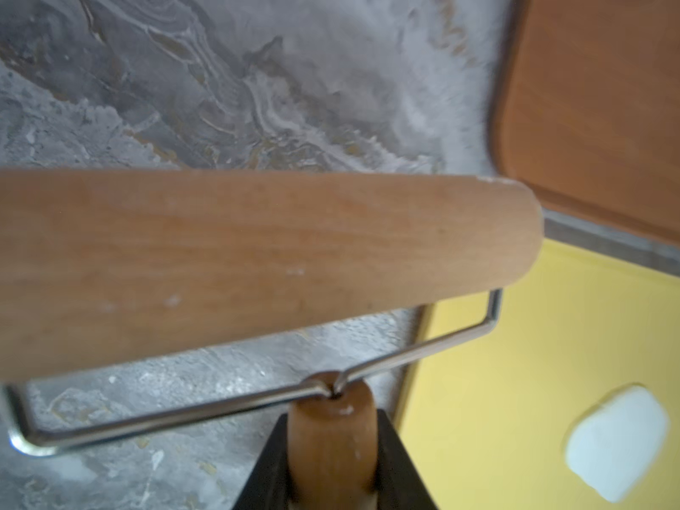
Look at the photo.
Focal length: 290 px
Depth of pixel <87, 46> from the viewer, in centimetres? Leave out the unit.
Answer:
10.3
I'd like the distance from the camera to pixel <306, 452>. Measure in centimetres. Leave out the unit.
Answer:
6.2
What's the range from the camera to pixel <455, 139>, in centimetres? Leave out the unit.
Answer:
14.8
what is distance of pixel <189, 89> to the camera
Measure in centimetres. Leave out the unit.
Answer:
11.4
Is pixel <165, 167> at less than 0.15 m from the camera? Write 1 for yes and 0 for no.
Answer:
1
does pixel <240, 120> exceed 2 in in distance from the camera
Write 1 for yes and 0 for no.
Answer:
1
